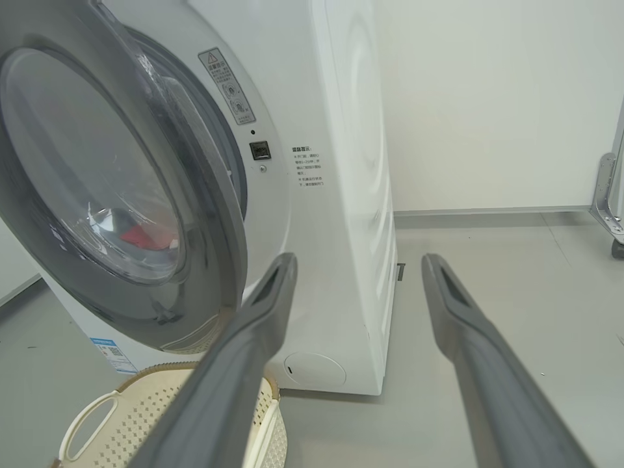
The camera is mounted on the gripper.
Query: Any idea how far the point at <90, 286> is from the point at <311, 119>?
1) 20.6 centimeters 2) 42.0 centimeters 3) 10.1 centimeters 4) 85.6 centimeters
Result: 2)
Query: the point at <225, 62> further than 20 centimeters from cam
1) Yes 2) No
Result: 1)
Query: distance camera the point at <519, 60>
1) 66.3 centimeters 2) 33.6 centimeters
Result: 1)
Query: Give an estimate of the distance between the point at <275, 54> and the point at <515, 171>.
1) 46.1 centimeters 2) 76.4 centimeters
Result: 2)
